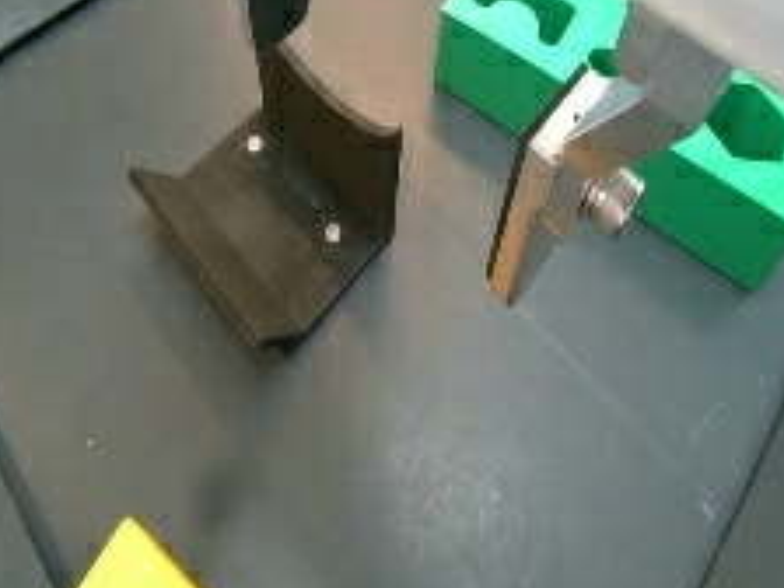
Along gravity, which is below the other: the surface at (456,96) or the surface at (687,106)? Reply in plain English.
Of the surface at (456,96) and the surface at (687,106), the surface at (456,96) is lower.
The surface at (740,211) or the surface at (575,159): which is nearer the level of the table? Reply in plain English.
The one that's lower is the surface at (740,211).
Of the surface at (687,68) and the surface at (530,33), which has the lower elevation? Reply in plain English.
The one that's lower is the surface at (530,33).
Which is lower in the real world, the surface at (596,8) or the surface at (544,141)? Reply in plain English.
The one that's lower is the surface at (596,8).
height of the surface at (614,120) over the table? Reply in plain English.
The surface at (614,120) is 213mm above the table.
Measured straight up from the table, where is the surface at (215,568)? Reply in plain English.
Relative to the table, the height of the surface at (215,568) is 0mm.
